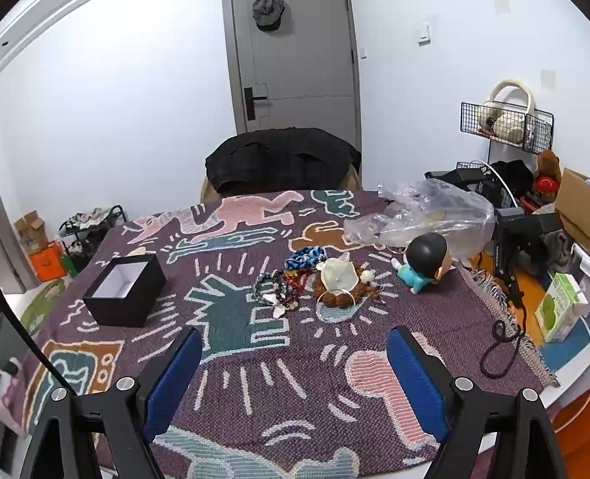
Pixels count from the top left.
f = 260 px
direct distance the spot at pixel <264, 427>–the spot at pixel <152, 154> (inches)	74.8
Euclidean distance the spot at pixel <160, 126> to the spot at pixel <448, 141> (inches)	67.8
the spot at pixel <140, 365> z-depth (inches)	10.4
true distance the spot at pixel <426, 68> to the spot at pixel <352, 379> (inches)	47.5
